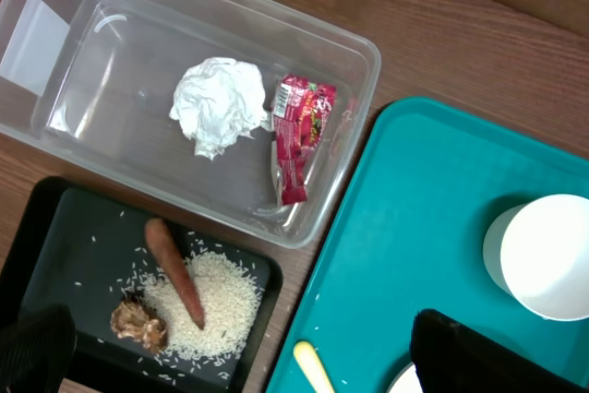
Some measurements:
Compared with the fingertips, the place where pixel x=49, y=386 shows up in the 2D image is lower.
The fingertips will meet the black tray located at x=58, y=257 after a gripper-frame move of 208 millimeters to the left, 160 millimeters down and 252 millimeters forward.
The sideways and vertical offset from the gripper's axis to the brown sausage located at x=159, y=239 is 88 millimeters to the left and 127 millimeters down.
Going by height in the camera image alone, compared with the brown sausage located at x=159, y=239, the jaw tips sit lower.
